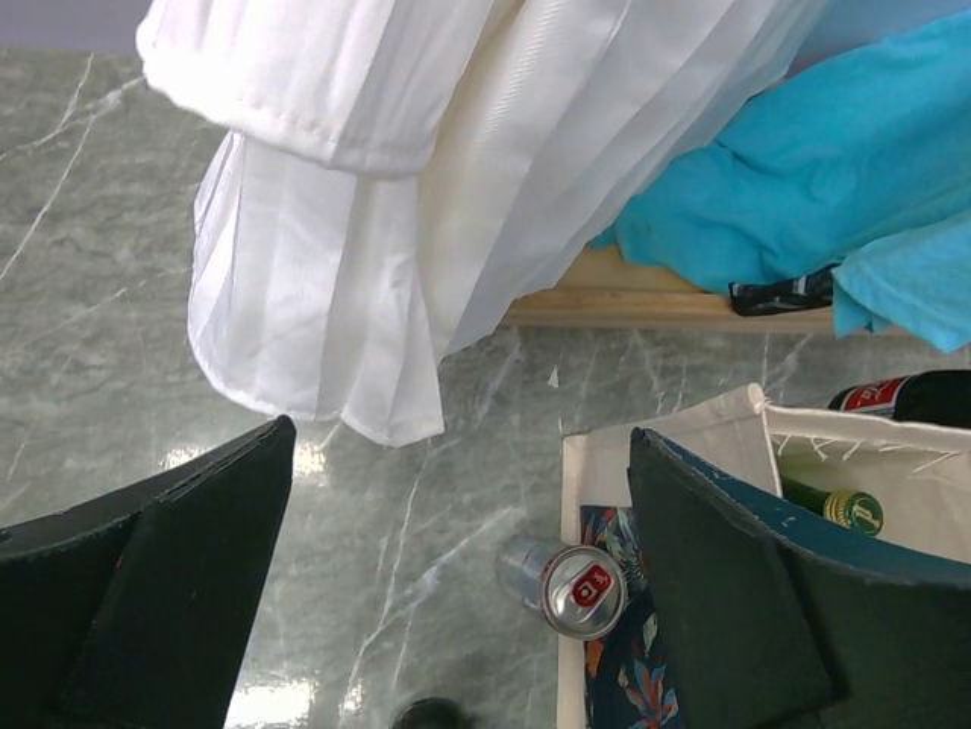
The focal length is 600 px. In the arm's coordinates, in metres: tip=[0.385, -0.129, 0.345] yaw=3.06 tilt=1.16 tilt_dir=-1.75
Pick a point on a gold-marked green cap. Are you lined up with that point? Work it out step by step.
Gold-marked green cap: at (854, 509)
Spot straight below the gripper: (389, 502)
Offset right in the picture: about 0.243 m
Offset up in the picture: about -0.009 m
Picture right, in the arm's axes = (cos(yaw), sin(yaw)) = (cos(3.06), sin(3.06)) = (-0.997, 0.082)
Picture up, in the arm's axes = (-sin(yaw), cos(yaw)) = (-0.082, -0.997)
Move = offset right * picture right + offset up * picture up = 0.243 * (-0.997, 0.082) + (-0.009) * (-0.082, -0.997) = (-0.242, 0.029) m
Target = tip + move = (0.385, -0.129) + (-0.242, 0.029) = (0.143, -0.100) m
Distance to move = sqrt((-0.242)^2 + 0.029^2) = 0.244 m
Lined up (within 0.02 m)? 0.244 >= 0.02, so no
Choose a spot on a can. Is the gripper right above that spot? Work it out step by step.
Can: at (571, 585)
Spot straight below the gripper: (389, 502)
Offset right in the picture: about 0.098 m
Offset up in the picture: about -0.051 m
Picture right, in the arm's axes = (cos(yaw), sin(yaw)) = (cos(3.06), sin(3.06)) = (-0.997, 0.082)
Picture up, in the arm's axes = (-sin(yaw), cos(yaw)) = (-0.082, -0.997)
Move = offset right * picture right + offset up * picture up = 0.098 * (-0.997, 0.082) + (-0.051) * (-0.082, -0.997) = (-0.094, 0.059) m
Target = tip + move = (0.385, -0.129) + (-0.094, 0.059) = (0.291, -0.070) m
Distance to move = sqrt((-0.094)^2 + 0.059^2) = 0.111 m
Lined up (within 0.02 m)? 0.111 >= 0.02, so no
